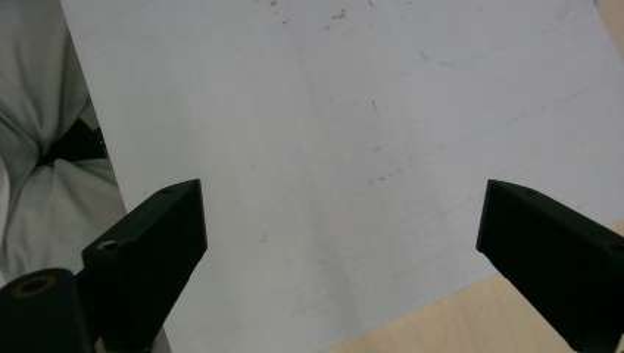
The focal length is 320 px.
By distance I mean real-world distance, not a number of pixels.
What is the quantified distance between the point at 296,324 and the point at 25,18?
49.9 cm

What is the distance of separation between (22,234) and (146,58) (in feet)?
0.855

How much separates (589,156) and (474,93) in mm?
128

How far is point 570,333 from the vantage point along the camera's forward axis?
0.227 ft

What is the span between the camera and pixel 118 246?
2.44 inches

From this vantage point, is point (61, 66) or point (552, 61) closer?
point (552, 61)

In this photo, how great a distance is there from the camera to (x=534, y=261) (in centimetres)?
7.7

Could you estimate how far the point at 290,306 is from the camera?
27.0 centimetres

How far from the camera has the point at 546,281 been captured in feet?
0.244

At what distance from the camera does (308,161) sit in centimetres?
28.8

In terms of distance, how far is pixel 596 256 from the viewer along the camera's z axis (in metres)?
0.062

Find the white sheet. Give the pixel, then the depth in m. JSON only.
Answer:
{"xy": [331, 147], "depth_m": 0.291}

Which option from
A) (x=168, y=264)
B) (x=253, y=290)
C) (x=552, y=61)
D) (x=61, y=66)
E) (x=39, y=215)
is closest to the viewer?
(x=168, y=264)

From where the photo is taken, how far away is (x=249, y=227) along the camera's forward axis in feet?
0.906

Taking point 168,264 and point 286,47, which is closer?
point 168,264

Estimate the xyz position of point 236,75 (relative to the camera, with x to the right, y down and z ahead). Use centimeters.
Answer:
(-6.9, -9.2, 29.3)

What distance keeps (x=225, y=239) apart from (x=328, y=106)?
0.491 feet

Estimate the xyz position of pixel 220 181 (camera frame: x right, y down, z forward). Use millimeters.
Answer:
(-80, 5, 280)
